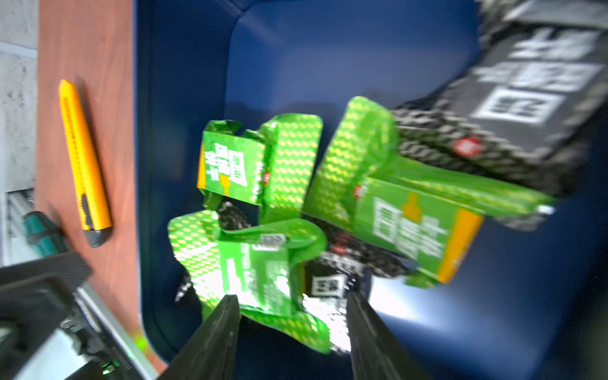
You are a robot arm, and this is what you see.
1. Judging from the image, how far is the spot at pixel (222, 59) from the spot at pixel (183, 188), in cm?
Approximately 7.6 centimeters
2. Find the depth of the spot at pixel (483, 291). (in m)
Approximately 0.098 meters
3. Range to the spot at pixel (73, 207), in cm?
Approximately 26.1 centimeters
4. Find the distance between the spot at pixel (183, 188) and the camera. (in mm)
Approximately 126 millimeters
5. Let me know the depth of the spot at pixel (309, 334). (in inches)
Approximately 4.3 inches
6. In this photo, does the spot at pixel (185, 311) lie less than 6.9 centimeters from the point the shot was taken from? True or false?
False
